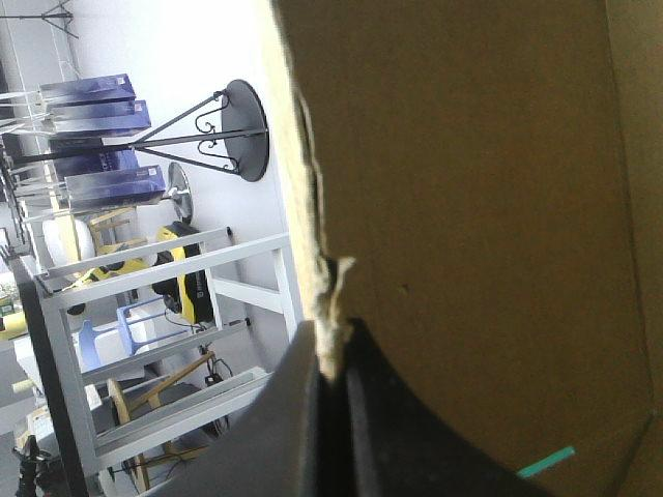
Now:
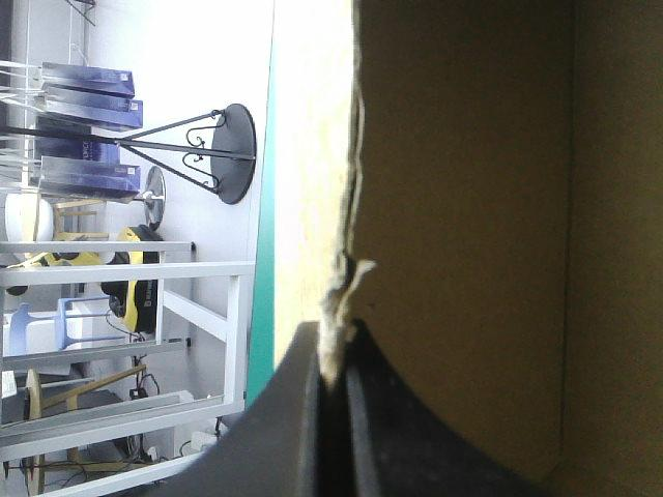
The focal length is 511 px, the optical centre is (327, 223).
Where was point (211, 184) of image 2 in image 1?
[231, 166]
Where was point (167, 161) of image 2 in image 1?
[183, 153]
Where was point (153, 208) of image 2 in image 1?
[182, 203]
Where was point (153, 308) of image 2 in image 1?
[207, 297]
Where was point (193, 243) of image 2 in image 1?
[228, 228]
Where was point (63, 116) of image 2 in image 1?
[74, 133]
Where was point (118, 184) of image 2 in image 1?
[144, 187]
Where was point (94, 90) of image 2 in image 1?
[96, 101]
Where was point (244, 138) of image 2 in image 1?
[252, 112]
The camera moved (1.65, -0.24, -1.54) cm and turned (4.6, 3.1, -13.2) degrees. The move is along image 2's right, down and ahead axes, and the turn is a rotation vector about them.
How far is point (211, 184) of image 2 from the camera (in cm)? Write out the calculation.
Same point in image 1: (231, 166)
Lens distortion: small
With the camera's turn undone = (231, 166) rotated by (-4.6, -3.1, 13.2) degrees = (214, 183)
Disparity in x = 214 - 211 = 3 px, too small to triangulate
Depth by eye ≈ 284.8 cm
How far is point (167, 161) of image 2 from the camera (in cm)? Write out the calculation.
Same point in image 1: (183, 153)
Lens distortion: small
With the camera's turn undone = (183, 153) rotated by (-4.6, -3.1, 13.2) degrees = (170, 159)
Disparity in x = 170 - 167 = 3 px, too small to triangulate
Depth by eye ≈ 319.1 cm
